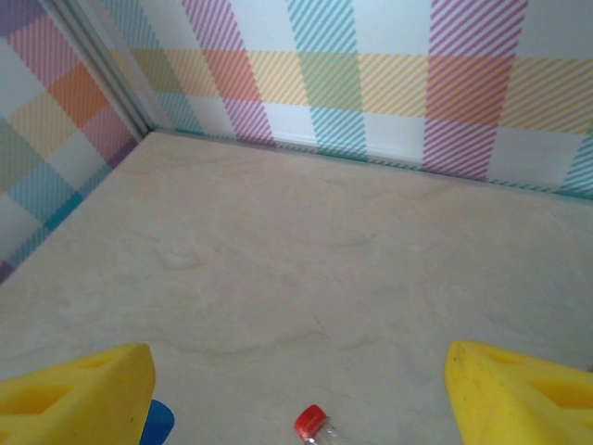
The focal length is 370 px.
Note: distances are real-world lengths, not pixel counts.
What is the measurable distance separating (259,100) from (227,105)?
3.03 inches

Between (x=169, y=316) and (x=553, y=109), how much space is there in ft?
1.706

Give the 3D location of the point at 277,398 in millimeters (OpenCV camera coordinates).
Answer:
(-15, 183, 381)

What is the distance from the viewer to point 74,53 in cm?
66.3

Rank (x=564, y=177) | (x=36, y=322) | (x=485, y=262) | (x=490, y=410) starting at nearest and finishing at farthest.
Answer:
1. (x=490, y=410)
2. (x=485, y=262)
3. (x=564, y=177)
4. (x=36, y=322)

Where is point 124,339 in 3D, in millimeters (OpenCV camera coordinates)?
(-217, 150, 469)

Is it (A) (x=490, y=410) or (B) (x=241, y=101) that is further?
(B) (x=241, y=101)

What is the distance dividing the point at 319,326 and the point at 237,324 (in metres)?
0.101

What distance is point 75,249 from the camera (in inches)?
23.52

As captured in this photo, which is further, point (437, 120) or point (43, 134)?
point (43, 134)

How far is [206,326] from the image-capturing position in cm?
45.3

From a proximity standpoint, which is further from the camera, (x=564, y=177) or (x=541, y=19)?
(x=564, y=177)

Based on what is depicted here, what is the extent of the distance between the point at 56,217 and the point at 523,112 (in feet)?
2.599

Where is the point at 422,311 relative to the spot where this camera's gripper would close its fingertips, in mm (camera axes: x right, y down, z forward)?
(144, 62, 310)

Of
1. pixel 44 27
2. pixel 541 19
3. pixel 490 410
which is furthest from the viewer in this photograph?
pixel 44 27

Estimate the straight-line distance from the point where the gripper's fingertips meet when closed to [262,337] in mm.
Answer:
350

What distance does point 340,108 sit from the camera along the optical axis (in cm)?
53.6

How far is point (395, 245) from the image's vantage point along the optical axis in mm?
464

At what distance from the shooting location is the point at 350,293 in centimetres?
43.6

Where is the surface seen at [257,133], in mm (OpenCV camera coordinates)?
(-64, -165, 670)

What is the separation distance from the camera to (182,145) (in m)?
0.714

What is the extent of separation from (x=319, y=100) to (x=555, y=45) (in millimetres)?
288

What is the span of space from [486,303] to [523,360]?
0.359 meters

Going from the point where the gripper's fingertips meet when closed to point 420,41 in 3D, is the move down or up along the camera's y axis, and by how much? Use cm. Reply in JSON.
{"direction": "up", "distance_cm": 24.2}

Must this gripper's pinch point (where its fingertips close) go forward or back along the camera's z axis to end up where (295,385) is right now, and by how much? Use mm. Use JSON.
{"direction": "forward", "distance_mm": 293}

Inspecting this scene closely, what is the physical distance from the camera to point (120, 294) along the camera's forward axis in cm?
51.7

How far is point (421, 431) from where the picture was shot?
1.095ft
